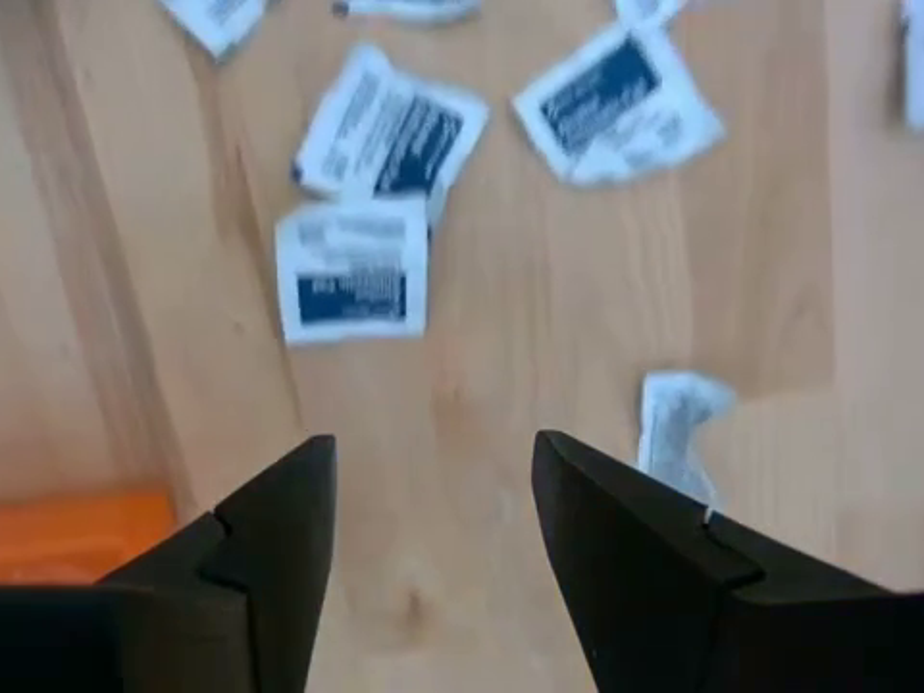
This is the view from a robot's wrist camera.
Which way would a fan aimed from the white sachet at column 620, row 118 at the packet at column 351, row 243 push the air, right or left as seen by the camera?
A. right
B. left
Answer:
B.
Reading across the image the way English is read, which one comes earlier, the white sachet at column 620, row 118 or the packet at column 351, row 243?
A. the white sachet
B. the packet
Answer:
B.
